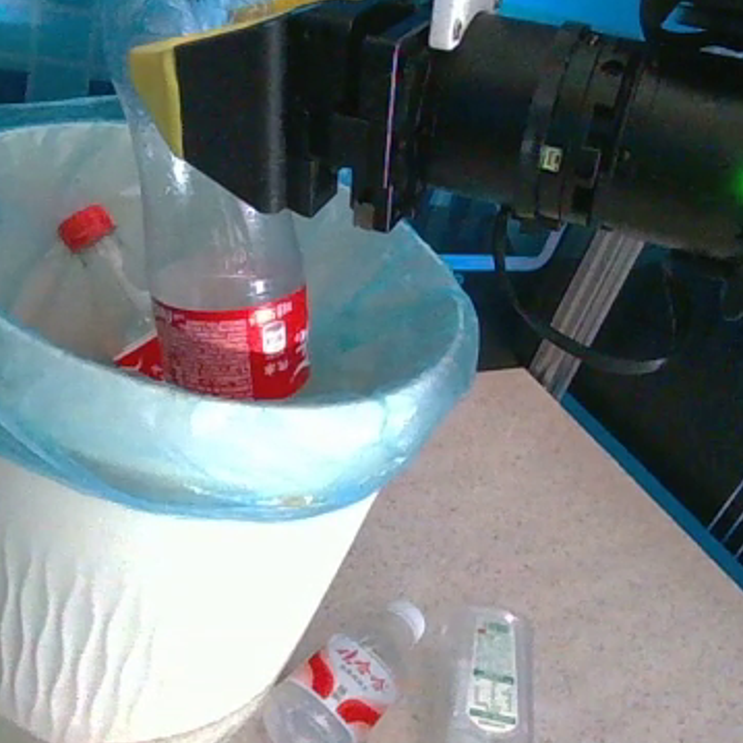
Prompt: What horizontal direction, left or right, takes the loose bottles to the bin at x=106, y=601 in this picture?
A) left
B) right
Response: A

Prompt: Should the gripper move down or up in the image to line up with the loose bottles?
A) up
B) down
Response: B

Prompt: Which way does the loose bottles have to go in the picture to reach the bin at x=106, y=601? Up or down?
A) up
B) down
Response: A

